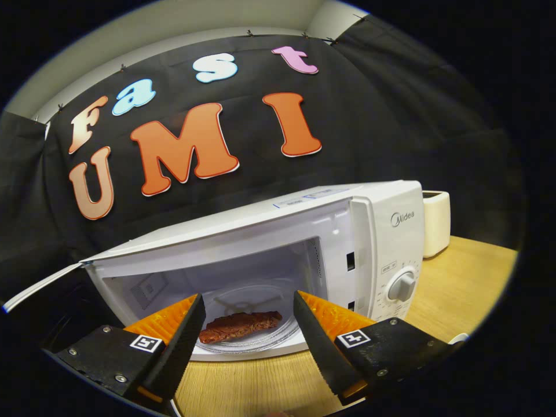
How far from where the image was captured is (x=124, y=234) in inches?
19.23

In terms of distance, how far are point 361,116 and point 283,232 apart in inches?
30.76

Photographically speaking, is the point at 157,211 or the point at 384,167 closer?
the point at 157,211

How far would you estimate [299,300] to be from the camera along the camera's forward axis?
0.131m

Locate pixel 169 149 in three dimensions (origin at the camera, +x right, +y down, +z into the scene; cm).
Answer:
(-35.1, -22.9, 51.1)

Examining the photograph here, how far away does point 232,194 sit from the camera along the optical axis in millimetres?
566

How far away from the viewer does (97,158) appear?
43.2 cm

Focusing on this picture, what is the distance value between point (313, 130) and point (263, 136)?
0.186m

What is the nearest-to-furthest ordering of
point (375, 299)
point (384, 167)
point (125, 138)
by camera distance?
point (375, 299) < point (125, 138) < point (384, 167)

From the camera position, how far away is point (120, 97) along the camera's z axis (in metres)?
0.440

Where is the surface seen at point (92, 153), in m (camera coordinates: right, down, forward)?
(-0.718, -0.265, 0.420)

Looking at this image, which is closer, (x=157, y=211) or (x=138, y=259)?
(x=138, y=259)

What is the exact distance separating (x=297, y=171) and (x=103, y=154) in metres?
0.744

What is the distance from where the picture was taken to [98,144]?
0.429 meters

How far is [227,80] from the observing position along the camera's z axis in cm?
53.6

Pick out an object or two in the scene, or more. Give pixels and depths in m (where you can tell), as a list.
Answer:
- white microwave oven (382, 231): 0.140 m
- small white appliance (436, 222)

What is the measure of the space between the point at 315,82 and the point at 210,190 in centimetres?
67.5

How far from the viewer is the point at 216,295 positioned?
13.47 inches
